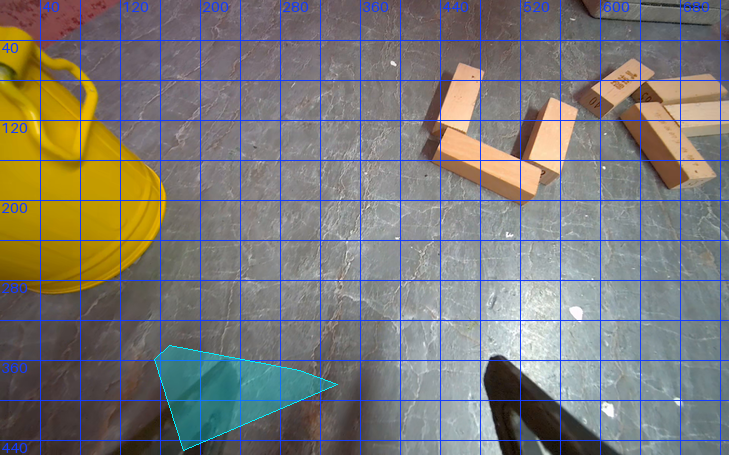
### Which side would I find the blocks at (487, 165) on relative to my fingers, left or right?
right

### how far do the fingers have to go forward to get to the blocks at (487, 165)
around 0.127 metres

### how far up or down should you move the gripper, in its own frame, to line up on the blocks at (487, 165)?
up by 0.039 metres

